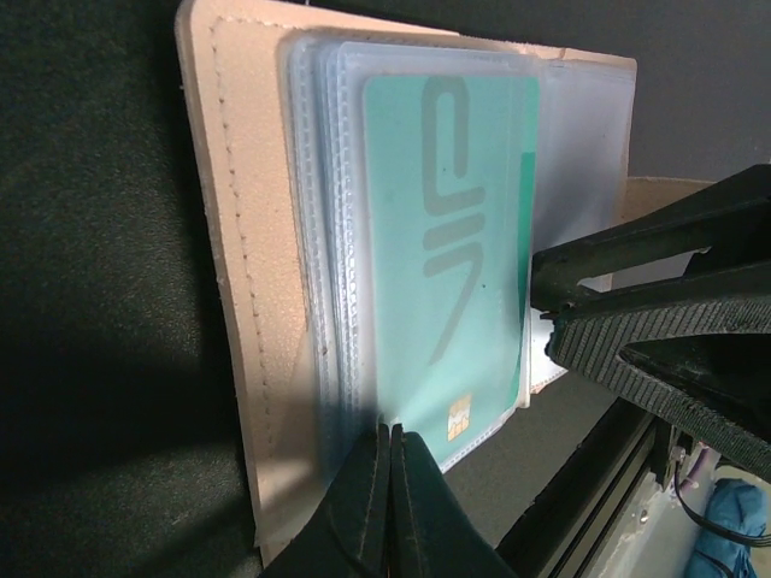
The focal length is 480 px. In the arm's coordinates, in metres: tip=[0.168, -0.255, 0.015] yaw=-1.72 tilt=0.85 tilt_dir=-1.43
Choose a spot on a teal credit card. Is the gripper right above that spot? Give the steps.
Teal credit card: at (451, 139)
Going straight down, the gripper lands at: (362, 441)
Error right in the image ≈ 0.013 m
Error up in the image ≈ 0.063 m
Image right, in the arm's axes = (cos(yaw), sin(yaw)) = (cos(-1.72), sin(-1.72)) = (-0.149, -0.989)
Image up, in the arm's axes = (-sin(yaw), cos(yaw)) = (0.989, -0.149)
Move = error right * image right + error up * image up = 0.013 * (-0.149, -0.989) + 0.063 * (0.989, -0.149) = (0.060, -0.022) m
New position = tip + move = (0.168, -0.255) + (0.060, -0.022) = (0.228, -0.277) m
Distance to move = sqrt(0.060^2 + (-0.022)^2) = 0.064 m
Lined up (within 0.02 m)? 0.064 >= 0.02, so no
